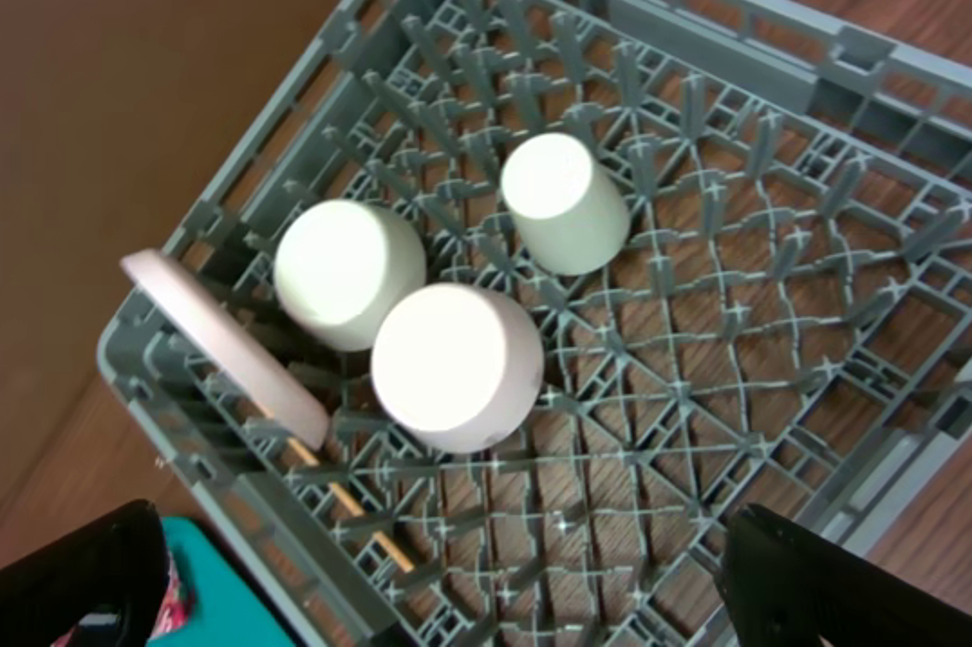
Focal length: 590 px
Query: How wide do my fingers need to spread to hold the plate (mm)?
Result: 25 mm
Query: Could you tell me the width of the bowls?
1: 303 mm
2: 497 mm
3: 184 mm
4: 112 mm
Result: 4: 112 mm
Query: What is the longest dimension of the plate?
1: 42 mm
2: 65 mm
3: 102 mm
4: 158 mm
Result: 4: 158 mm
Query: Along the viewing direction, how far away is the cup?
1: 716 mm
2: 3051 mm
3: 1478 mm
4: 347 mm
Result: 4: 347 mm
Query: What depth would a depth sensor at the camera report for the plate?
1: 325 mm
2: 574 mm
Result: 1: 325 mm
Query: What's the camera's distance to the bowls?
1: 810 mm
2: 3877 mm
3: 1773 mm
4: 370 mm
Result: 4: 370 mm
